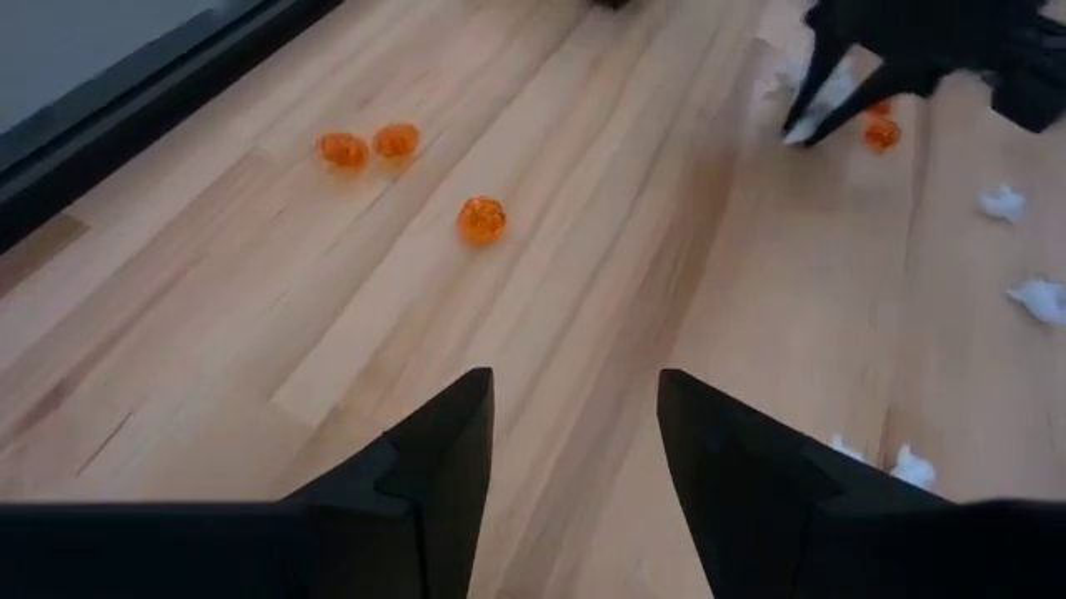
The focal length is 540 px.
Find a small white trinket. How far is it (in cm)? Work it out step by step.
Location: (911, 463)
Edge pixels: (897, 458), (932, 484)
Size in pixels = √((932 - 897)² + (484 - 458)²) = 44 px
Physical size ≈ 1.9 cm
Distance from the camera = focal length · physical size / size in pixels = 540 · 1.9 / 44 = 23.3 cm
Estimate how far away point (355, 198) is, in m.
0.27
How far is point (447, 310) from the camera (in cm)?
25.0
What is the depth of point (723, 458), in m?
0.08
